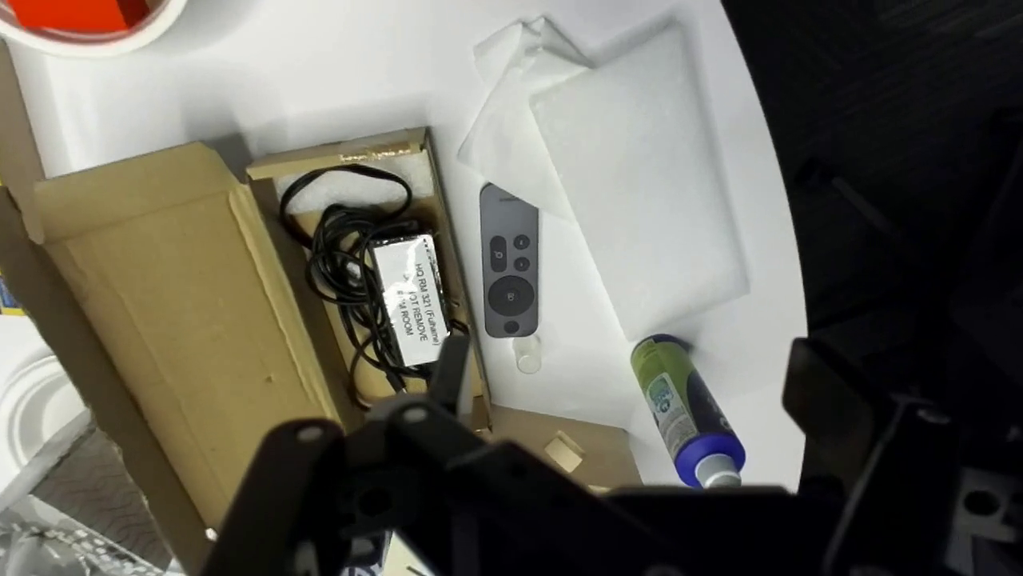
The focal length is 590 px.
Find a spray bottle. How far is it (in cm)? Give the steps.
Pixel: (678, 403)
Endpoints: (657, 427), (714, 401)
Size in the image = √((714 − 657)² + (427 − 401)²) = 63 px
Physical size ≈ 4.8 cm
Depth = focal length × physical size ÷ size in the image = 590 × 4.8 ÷ 63 = 45.0 cm
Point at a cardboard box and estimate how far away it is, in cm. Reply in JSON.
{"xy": [183, 305], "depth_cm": 40.1}
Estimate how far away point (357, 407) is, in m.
0.53
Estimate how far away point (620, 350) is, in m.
0.54
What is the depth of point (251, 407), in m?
0.45
